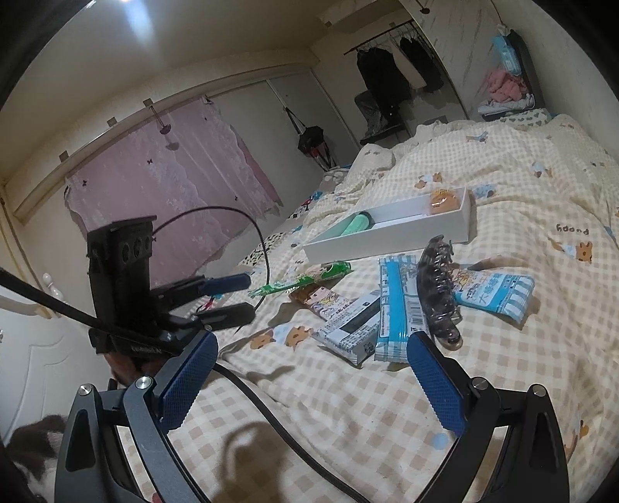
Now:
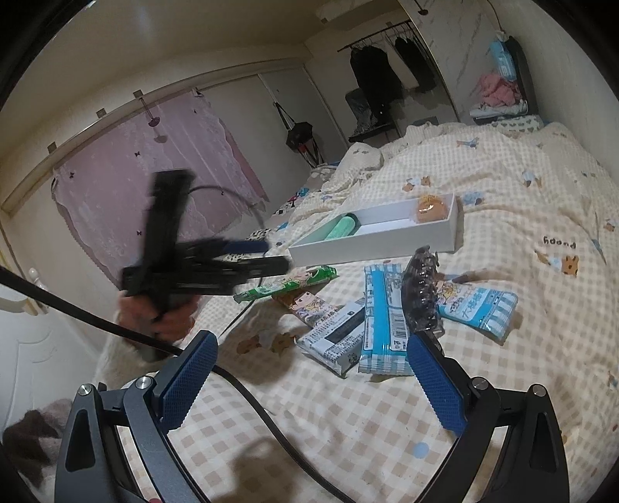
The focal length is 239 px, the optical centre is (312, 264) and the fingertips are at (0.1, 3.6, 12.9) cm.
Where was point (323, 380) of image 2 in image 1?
[338, 370]
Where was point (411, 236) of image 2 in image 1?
[425, 228]
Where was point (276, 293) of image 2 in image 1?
[290, 287]
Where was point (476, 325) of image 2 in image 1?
[494, 310]
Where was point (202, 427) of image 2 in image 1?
[211, 418]
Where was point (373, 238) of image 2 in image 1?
[387, 232]
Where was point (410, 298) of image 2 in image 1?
[425, 286]
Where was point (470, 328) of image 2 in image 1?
[487, 314]
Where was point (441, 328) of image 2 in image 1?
[458, 314]
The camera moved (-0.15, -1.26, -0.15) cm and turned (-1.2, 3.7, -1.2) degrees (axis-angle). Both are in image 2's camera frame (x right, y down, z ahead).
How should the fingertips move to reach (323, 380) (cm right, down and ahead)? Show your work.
Match in image 1: (338, 370)
Lens distortion: too large to triangulate
Depth ≈ 15.8 cm
Right of the camera ≈ 0.8 cm
Down from the camera ≈ 8.3 cm
Offset = (right, down, depth) - fingertips = (0.8, 8.3, 15.8) - (0.1, 3.6, 12.9) = (0.7, 4.7, 2.9) cm
Is that point where the fingertips would close? no
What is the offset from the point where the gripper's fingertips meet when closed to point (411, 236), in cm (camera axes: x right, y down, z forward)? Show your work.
Match in image 1: (425, 228)
Lens distortion: too large to triangulate
Depth ≈ 27.5 cm
Right of the camera ≈ 12.3 cm
Down from the camera ≈ -3.5 cm
Offset = (right, down, depth) - fingertips = (12.3, -3.5, 27.5) - (0.1, 3.6, 12.9) = (12.2, -7.1, 14.6) cm
Is that point where the fingertips would close? no
